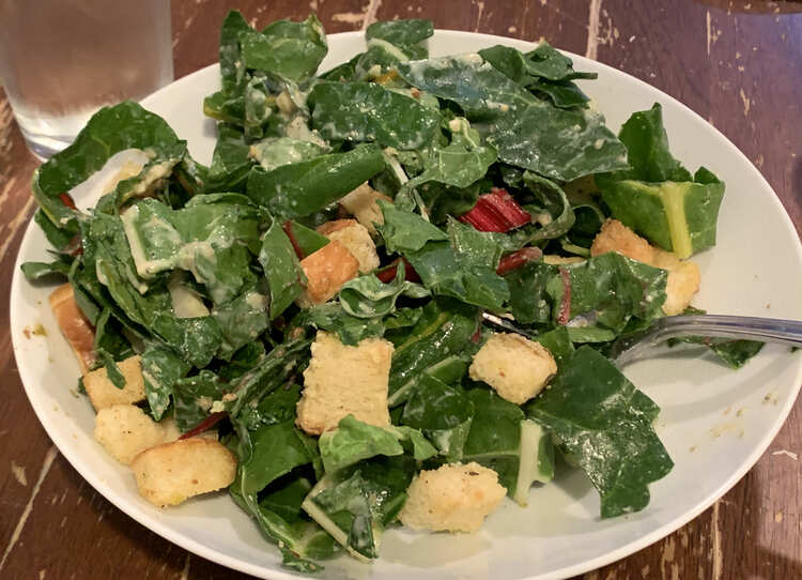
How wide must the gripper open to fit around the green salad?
about 253 mm
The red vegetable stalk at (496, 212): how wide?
about 16 mm
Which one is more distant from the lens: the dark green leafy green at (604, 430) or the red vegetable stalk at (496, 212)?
the red vegetable stalk
